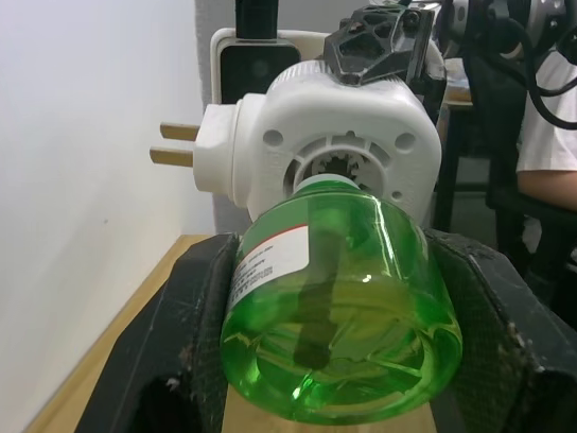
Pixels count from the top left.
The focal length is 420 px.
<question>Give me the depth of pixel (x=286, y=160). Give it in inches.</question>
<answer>~4.6 inches</answer>
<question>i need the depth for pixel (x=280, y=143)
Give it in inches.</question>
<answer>~4.6 inches</answer>
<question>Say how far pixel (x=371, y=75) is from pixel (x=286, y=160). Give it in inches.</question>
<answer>~1.4 inches</answer>
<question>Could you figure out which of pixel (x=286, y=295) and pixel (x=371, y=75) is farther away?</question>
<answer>Pixel (x=371, y=75)</answer>
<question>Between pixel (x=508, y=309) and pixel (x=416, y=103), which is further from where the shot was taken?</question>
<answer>Pixel (x=416, y=103)</answer>
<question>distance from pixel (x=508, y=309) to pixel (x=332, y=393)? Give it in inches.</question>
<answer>~1.4 inches</answer>
